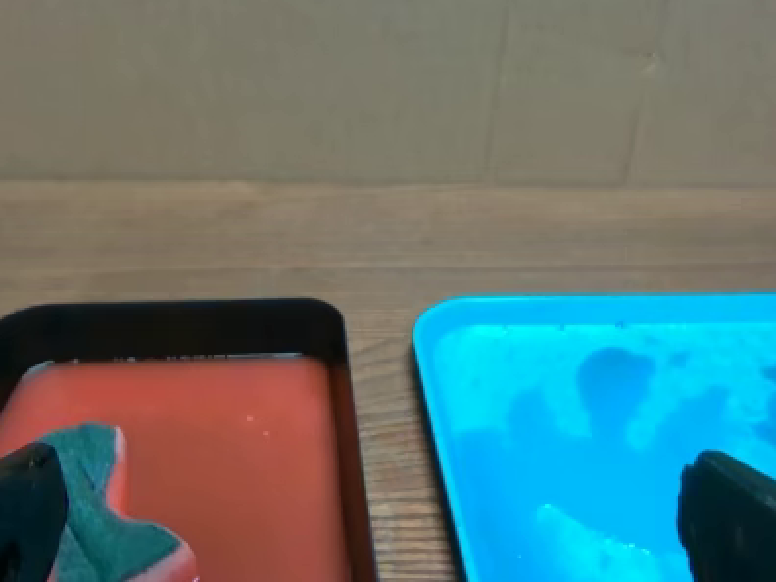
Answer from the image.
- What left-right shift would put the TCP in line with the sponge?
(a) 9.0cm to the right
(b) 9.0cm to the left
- (b) 9.0cm to the left
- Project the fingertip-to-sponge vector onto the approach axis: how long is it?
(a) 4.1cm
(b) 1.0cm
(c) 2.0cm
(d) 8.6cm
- (d) 8.6cm
